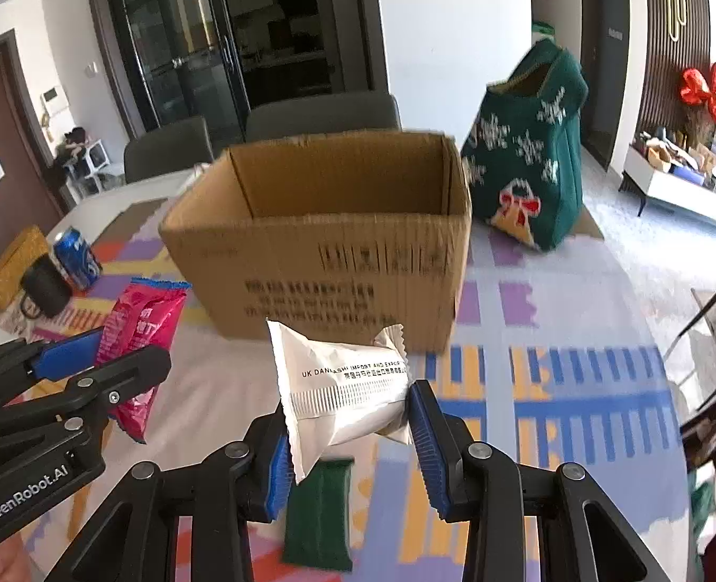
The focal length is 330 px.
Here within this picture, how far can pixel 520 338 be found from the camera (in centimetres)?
28.7

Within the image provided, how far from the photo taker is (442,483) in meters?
0.066

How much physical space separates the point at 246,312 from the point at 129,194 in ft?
2.509

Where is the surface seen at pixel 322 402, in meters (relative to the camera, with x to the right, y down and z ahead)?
(-0.011, 0.035, 0.096)

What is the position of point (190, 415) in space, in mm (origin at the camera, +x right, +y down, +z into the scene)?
(-163, 119, 269)

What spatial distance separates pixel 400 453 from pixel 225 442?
5.99 inches

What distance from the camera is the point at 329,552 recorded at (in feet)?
0.574

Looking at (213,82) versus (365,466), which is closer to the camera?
(365,466)

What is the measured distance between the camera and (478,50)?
974 millimetres

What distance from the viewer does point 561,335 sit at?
0.924 feet

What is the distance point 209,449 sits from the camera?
0.244 metres

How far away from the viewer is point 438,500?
0.215 ft

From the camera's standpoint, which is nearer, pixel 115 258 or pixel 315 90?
pixel 115 258

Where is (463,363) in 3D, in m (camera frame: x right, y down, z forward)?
(0.096, 0.065, 0.279)

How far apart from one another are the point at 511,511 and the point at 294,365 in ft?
0.237

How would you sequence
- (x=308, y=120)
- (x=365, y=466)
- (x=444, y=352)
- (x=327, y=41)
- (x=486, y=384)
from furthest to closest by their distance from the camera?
1. (x=327, y=41)
2. (x=308, y=120)
3. (x=444, y=352)
4. (x=486, y=384)
5. (x=365, y=466)

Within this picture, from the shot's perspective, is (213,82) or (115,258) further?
(213,82)

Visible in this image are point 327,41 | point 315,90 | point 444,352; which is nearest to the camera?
point 444,352

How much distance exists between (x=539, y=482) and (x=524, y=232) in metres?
0.341

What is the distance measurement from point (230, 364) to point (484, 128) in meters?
0.370

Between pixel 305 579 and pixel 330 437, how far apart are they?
0.586 feet

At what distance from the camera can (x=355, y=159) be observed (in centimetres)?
30.7

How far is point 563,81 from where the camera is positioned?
0.825 feet
